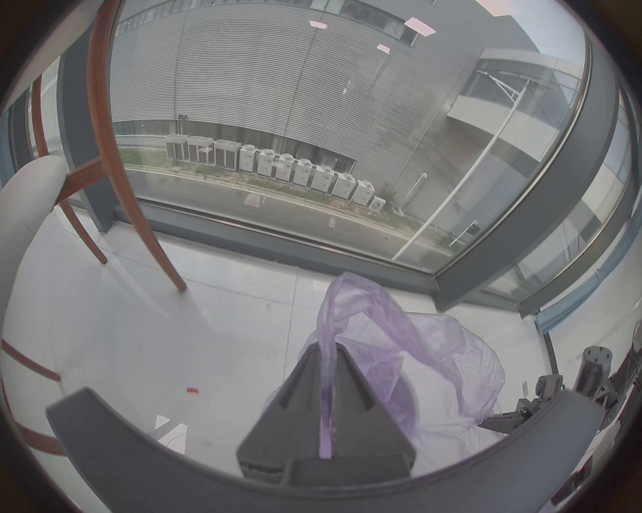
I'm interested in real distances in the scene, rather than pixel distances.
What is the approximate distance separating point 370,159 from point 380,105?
5.01 inches

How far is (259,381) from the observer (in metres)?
0.351

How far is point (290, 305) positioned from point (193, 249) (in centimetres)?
36.7

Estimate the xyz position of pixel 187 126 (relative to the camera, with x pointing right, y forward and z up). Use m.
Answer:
(-0.334, 0.301, 0.328)

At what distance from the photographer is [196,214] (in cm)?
50.5

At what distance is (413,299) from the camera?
2.225 feet

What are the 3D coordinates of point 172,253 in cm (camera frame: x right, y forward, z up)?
(-48.2, 45.8, 1.0)

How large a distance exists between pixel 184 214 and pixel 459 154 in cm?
85.1

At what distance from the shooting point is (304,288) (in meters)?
0.554

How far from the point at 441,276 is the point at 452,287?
77 mm

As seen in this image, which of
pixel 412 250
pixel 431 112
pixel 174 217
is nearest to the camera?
pixel 431 112

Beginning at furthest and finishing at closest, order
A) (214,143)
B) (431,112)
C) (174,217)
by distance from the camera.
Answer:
1. (174,217)
2. (214,143)
3. (431,112)

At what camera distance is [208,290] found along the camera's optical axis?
0.439 m

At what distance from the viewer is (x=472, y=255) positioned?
0.555m

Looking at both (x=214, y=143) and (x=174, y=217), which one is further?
(x=174, y=217)

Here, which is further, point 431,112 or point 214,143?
point 214,143

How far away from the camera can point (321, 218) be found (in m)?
0.523

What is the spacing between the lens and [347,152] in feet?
1.218

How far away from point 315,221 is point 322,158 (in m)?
0.196

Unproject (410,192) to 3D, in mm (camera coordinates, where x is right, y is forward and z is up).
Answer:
(252, 440, 180)

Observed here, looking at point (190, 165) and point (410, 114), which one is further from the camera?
point (190, 165)

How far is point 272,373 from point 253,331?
0.118 m

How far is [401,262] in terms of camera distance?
26.11 inches
